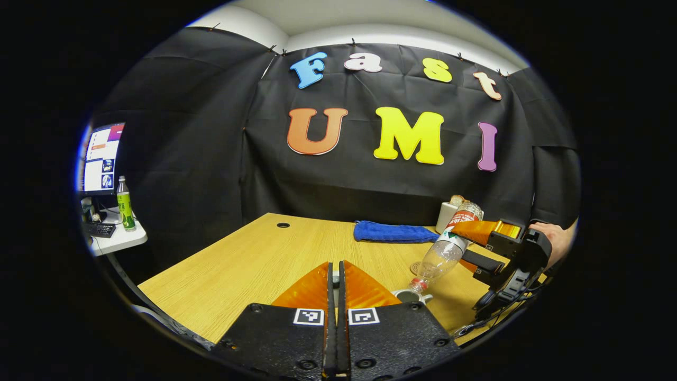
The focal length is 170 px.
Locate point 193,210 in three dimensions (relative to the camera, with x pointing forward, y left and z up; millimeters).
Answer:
(566, 662, -81)

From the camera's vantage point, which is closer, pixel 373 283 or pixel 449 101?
pixel 373 283

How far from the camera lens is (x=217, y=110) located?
1.874 feet

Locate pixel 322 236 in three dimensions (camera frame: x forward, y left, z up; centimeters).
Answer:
(58.8, 5.1, -16.9)

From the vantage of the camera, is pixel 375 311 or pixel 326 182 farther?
pixel 326 182

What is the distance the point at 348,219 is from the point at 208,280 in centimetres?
64.1

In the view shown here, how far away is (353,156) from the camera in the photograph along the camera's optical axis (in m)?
0.75

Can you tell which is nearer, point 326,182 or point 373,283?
point 373,283

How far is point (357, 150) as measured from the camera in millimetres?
742

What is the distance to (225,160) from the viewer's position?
701 mm

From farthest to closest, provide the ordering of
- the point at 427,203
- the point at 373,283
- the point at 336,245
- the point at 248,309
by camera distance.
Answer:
the point at 427,203 → the point at 336,245 → the point at 373,283 → the point at 248,309

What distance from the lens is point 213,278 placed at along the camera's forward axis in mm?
252

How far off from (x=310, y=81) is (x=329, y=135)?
439mm

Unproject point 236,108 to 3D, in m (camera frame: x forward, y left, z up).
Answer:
(0.676, 0.539, 0.528)

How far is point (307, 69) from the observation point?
75.2 centimetres

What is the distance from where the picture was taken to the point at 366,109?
72.7 cm

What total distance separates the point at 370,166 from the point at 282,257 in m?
0.55

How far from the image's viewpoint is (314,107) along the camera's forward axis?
779 mm

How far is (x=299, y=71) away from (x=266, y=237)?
106.1cm

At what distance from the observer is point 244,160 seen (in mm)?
805

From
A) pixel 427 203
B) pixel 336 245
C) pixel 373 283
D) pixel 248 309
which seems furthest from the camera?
pixel 427 203

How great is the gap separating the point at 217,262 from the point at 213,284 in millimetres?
93

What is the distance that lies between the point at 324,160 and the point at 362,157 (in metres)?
0.17
